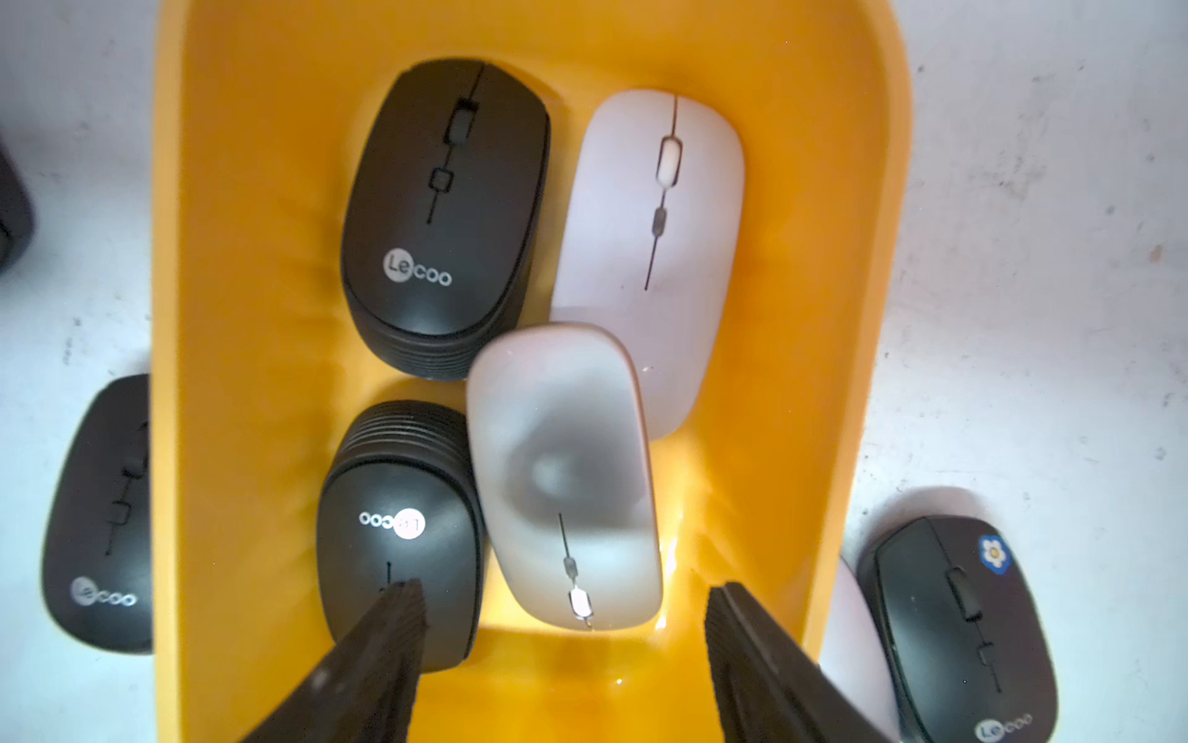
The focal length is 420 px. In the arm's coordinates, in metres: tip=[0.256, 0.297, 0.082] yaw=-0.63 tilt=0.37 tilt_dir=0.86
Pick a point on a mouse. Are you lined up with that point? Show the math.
Mouse: at (565, 482)
Where the gripper would land: (575, 527)
Error right in the picture: about -0.004 m
Error up in the picture: about 0.013 m
Picture right, in the arm's axes = (cos(yaw), sin(yaw)) = (cos(-0.63), sin(-0.63)) = (0.808, -0.589)
Picture up, in the arm's axes = (-sin(yaw), cos(yaw)) = (0.589, 0.808)
Move = error right * picture right + error up * picture up = -0.004 * (0.808, -0.589) + 0.013 * (0.589, 0.808) = (0.004, 0.013) m
New position = tip + move = (0.256, 0.297) + (0.004, 0.013) = (0.260, 0.310) m
Distance to move = sqrt(0.004^2 + 0.013^2) = 0.014 m
Lined up (within 0.02 m)? 0.014 < 0.02, so yes
